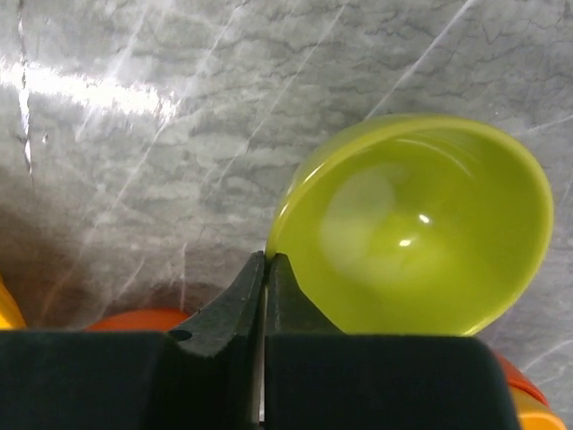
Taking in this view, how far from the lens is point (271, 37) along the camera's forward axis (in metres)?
0.16

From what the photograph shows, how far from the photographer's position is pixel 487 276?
0.575 feet

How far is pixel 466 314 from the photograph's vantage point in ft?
0.58

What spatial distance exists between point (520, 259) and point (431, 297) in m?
0.04

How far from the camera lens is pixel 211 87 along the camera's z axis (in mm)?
172

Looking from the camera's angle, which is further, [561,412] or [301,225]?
[561,412]

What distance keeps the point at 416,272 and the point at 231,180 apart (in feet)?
0.33

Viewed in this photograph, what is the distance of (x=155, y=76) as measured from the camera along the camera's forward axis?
0.17m

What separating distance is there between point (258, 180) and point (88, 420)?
0.553ft

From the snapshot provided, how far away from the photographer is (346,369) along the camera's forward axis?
0.106 feet

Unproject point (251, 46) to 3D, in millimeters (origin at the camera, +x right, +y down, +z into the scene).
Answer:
(-15, -71, 164)

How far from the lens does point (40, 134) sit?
0.18 m

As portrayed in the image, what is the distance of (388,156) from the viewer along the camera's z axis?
17.3 centimetres

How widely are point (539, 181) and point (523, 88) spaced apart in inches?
2.26

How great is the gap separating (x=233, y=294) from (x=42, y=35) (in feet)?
0.45

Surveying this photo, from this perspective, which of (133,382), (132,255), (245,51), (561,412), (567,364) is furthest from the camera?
(561,412)

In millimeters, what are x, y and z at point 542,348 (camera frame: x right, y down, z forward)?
(179, 93, 274)

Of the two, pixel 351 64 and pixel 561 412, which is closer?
pixel 351 64

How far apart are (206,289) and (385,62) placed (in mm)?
152

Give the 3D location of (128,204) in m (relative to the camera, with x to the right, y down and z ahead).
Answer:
(-0.080, -0.005, 0.197)

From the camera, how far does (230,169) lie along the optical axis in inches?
7.53

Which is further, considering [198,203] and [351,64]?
[198,203]

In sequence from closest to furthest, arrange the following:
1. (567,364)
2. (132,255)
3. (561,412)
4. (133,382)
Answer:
1. (133,382)
2. (132,255)
3. (567,364)
4. (561,412)
